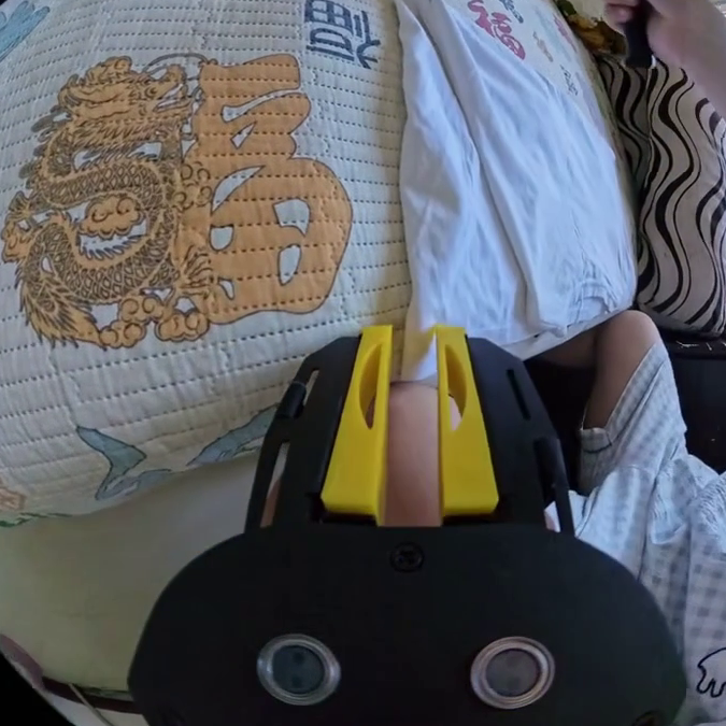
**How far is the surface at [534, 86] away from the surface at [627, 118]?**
It's about 96.5 cm.

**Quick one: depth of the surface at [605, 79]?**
Around 54.6 cm.

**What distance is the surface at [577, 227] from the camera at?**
I'd say 32.6 cm.

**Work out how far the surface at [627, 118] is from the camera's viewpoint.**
56.2 cm, roughly.

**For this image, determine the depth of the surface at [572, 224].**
Estimated at 31.8 cm.

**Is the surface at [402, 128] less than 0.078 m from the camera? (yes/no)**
no

